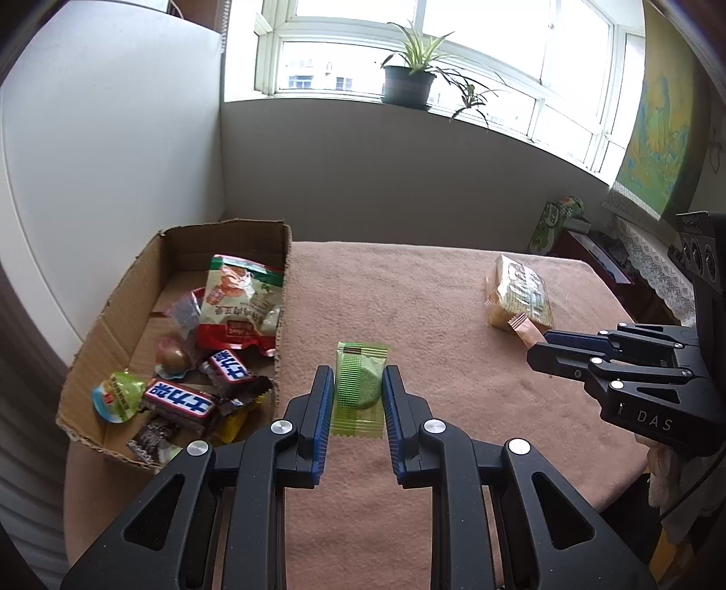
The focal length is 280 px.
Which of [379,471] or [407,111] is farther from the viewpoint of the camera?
[407,111]

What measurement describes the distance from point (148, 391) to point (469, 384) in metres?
0.271

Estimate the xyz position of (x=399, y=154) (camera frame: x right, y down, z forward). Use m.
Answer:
(0.114, -0.403, 0.684)

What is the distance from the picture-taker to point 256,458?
6.1cm

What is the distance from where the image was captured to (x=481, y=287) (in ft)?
1.141

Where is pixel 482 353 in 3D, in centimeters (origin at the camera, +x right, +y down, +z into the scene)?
(12.9, 5.4, 26.5)

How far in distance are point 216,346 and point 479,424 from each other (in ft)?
0.750

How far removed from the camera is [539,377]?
244 mm

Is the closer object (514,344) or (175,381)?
(175,381)

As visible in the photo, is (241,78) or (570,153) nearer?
(241,78)

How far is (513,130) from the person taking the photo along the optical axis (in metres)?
1.298

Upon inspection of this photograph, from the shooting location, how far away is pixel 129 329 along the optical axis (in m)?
0.201

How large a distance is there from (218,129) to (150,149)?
13.47 inches

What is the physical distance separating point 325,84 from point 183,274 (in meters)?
1.308

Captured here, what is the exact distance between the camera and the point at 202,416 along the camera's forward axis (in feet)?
0.515

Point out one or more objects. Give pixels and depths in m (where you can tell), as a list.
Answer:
- red-and-white bag [240, 303]: 0.226 m
- cardboard box [281, 290]
- table [408, 282]: 0.335 m
- green wrapped snack [358, 389]: 0.109 m
- green carton [556, 222]: 0.795 m
- potted plant [408, 82]: 0.551 m

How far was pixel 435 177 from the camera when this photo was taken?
742 millimetres

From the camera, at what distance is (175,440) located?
15.5cm
